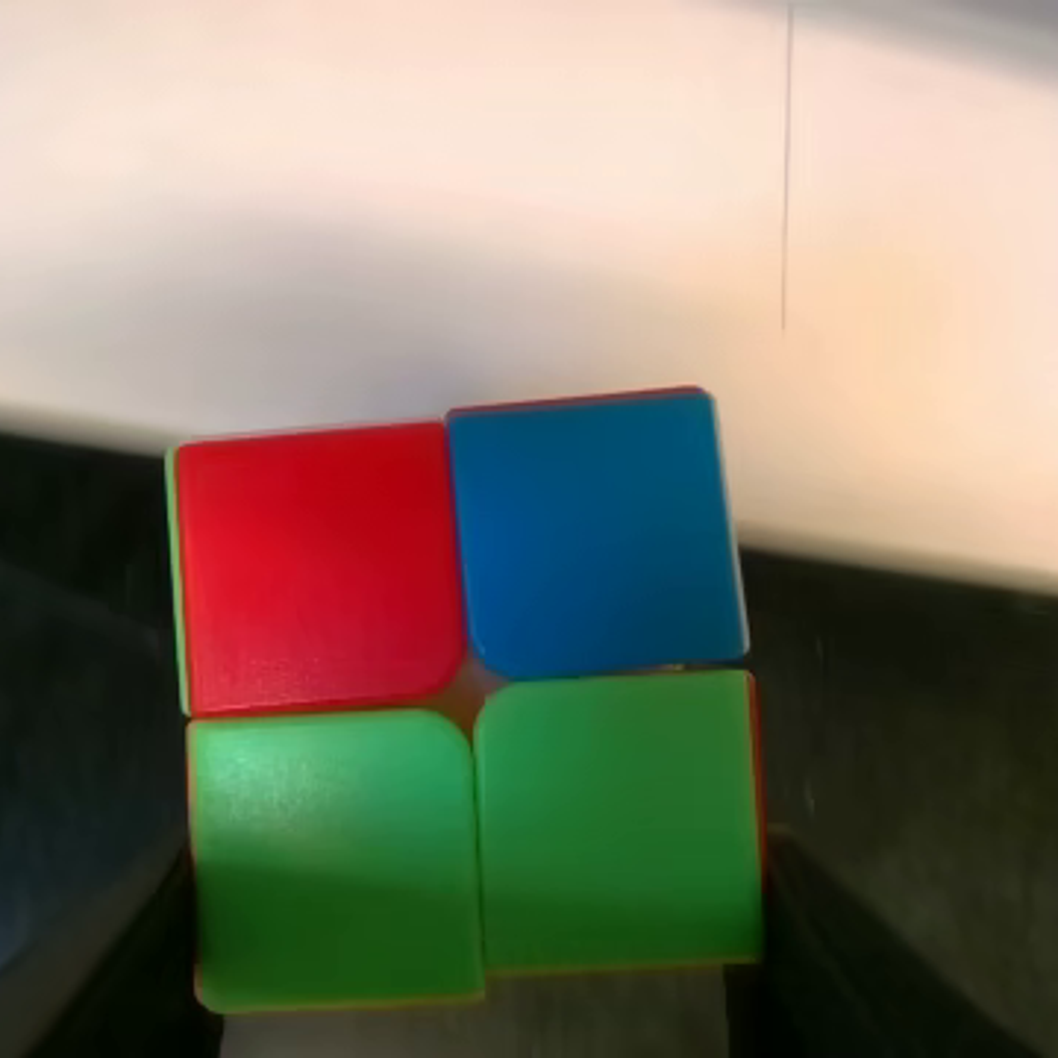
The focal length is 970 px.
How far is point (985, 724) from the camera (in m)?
0.31
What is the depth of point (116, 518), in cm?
26.8
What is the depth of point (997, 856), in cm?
29.7
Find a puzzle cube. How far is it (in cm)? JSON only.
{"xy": [586, 474], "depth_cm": 8.5}
